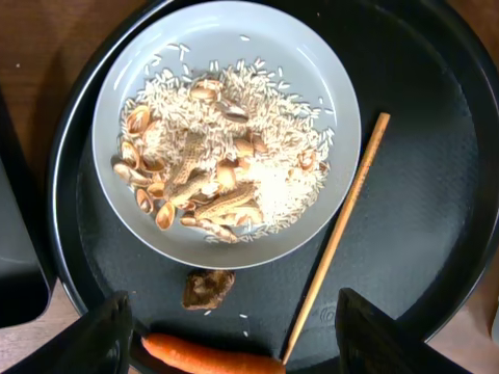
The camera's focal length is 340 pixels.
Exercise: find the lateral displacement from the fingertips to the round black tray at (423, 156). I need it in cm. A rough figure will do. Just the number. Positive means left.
-15
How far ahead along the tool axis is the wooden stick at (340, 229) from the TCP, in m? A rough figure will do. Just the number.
0.16
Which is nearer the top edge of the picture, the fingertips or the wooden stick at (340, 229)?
the wooden stick at (340, 229)
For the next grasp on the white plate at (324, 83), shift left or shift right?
right
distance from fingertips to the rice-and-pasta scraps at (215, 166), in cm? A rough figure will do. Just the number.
14
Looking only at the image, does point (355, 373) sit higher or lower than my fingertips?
lower
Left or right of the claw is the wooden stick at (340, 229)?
right
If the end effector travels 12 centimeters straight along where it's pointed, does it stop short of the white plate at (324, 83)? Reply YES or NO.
YES
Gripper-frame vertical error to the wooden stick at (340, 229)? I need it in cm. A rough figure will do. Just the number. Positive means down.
8
